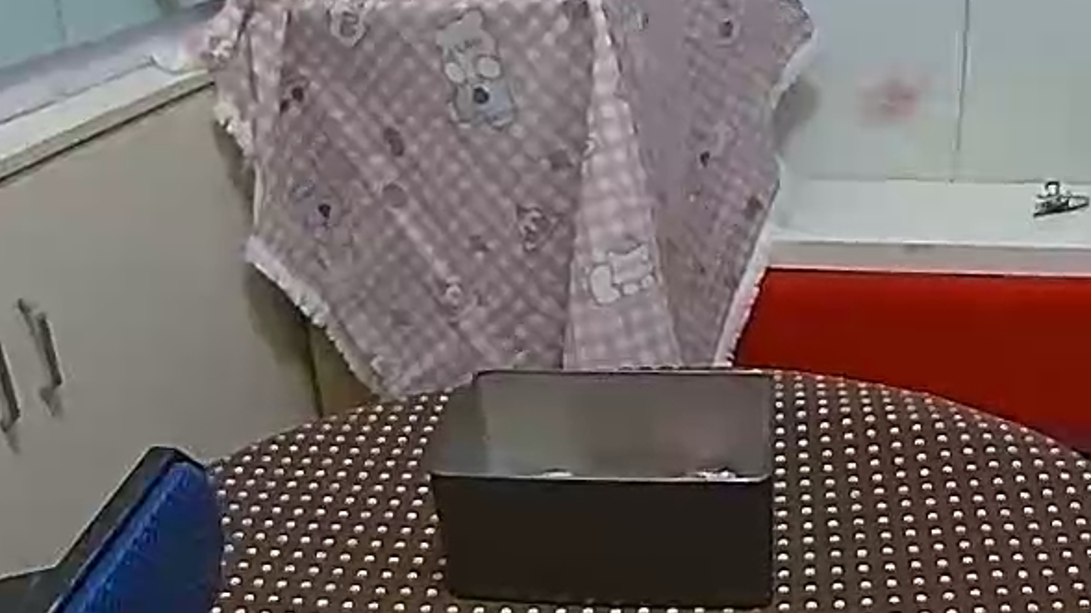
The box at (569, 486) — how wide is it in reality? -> 139 millimeters.
